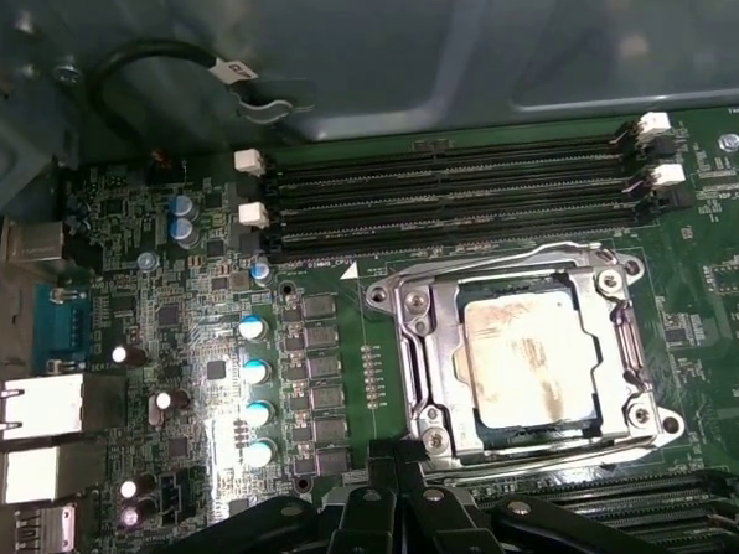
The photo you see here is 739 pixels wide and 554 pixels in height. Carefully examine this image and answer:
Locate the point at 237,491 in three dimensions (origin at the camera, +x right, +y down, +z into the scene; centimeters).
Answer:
(-4.4, 7.1, 16.1)

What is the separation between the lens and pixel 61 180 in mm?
184

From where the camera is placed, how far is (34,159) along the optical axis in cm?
13.1

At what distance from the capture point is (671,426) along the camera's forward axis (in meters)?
0.17

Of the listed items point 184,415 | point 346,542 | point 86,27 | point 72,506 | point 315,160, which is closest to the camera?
point 346,542

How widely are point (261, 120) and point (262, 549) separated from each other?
0.442ft

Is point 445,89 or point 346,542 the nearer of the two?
point 346,542

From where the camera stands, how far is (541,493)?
16.3 cm

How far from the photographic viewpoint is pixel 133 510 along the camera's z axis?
14.7 centimetres

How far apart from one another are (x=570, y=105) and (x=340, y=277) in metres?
0.11

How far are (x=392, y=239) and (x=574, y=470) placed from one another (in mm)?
100

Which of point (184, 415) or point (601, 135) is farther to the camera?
point (601, 135)

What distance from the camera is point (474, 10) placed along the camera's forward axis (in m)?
0.14

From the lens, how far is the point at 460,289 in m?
0.17

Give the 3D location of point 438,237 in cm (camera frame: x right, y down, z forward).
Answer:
(2.5, -1.5, 18.2)

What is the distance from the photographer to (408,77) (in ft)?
0.55

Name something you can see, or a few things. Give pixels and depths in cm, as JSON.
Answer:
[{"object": "socket", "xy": [430, 350], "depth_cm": 16.8}, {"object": "green motherboard", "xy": [342, 382], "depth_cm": 17.0}, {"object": "chip", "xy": [521, 362], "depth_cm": 16.6}]

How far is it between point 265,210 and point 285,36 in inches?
2.16
